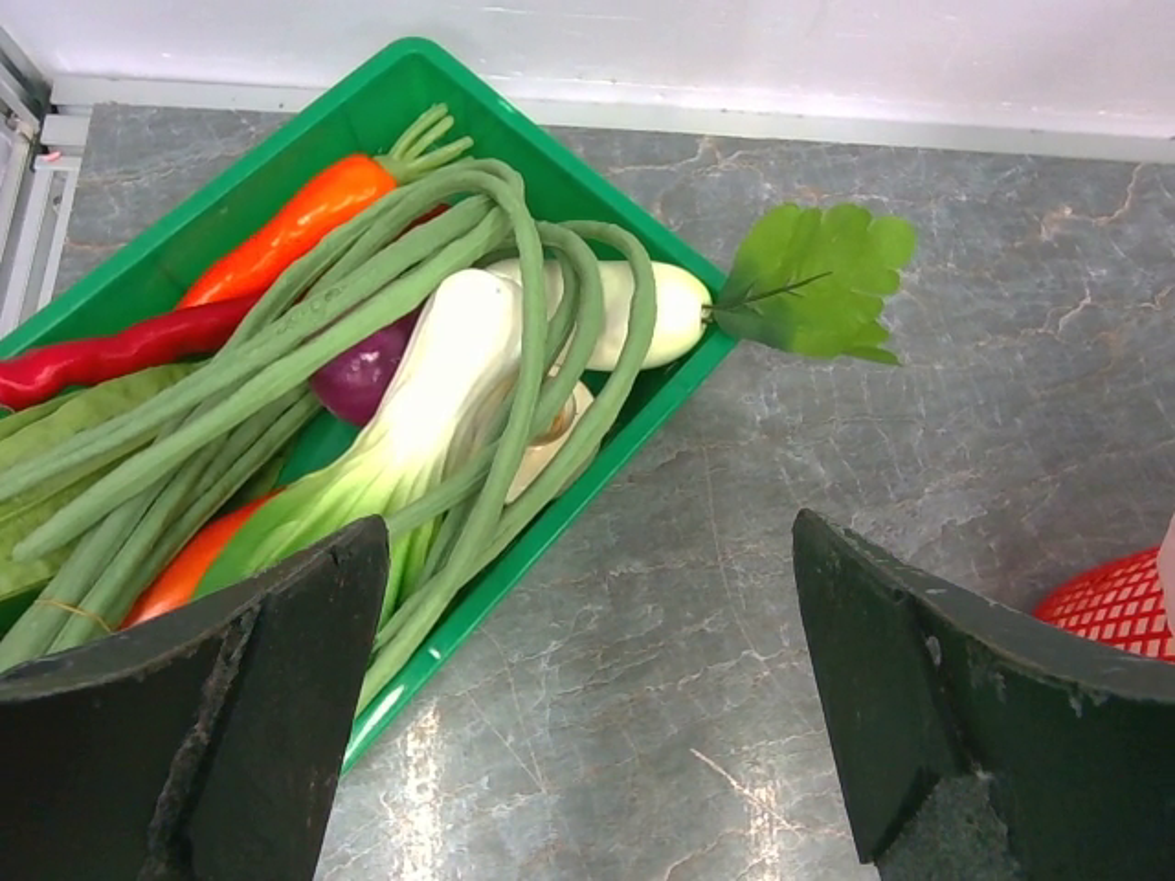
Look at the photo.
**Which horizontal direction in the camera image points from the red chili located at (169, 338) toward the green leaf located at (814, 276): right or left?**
right

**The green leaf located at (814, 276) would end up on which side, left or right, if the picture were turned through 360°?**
right

